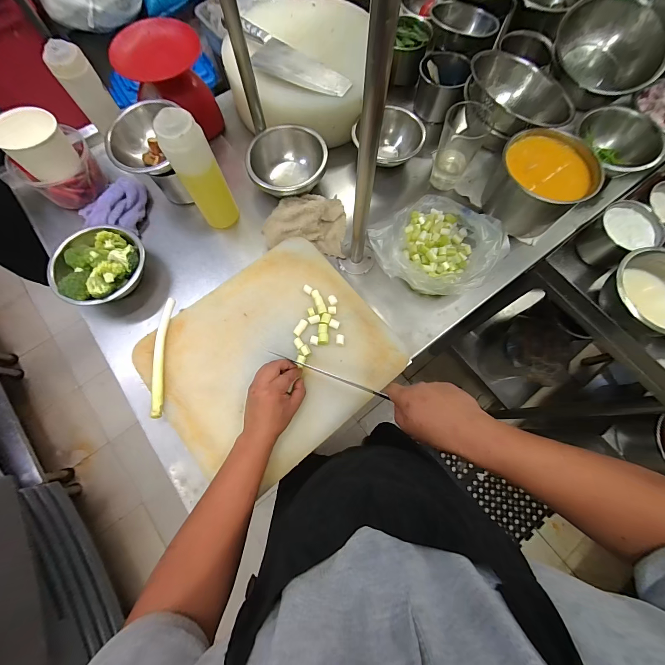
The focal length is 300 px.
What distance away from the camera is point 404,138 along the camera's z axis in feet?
2.207

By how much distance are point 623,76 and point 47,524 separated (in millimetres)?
1936

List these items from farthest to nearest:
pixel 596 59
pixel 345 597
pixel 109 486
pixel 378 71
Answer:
pixel 109 486, pixel 596 59, pixel 378 71, pixel 345 597

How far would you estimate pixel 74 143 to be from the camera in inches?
24.04

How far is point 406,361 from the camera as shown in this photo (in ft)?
1.797

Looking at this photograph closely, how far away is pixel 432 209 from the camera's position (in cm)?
62.5

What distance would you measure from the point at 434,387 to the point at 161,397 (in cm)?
43.3

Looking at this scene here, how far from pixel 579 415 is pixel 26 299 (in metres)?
2.494

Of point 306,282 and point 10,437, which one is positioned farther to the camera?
point 10,437

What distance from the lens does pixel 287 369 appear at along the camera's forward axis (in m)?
0.501

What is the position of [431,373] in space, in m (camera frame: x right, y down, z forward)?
(0.460, 0.188, 1.406)

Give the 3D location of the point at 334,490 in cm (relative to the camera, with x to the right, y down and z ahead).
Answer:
(0.2, 15.1, 29.0)

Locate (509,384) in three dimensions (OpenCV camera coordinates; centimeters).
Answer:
(65.9, 19.4, 113.2)

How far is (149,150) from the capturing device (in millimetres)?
581

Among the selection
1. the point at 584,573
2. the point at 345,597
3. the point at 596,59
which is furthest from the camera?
the point at 584,573

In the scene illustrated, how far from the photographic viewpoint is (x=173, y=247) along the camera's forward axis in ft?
2.066

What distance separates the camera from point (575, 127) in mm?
649

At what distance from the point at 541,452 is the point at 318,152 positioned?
635 mm

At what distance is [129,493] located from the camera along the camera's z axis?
50.31 inches

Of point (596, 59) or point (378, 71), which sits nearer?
point (378, 71)

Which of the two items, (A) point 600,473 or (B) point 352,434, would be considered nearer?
(A) point 600,473

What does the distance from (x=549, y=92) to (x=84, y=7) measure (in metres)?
1.628

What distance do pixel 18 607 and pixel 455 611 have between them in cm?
111.6
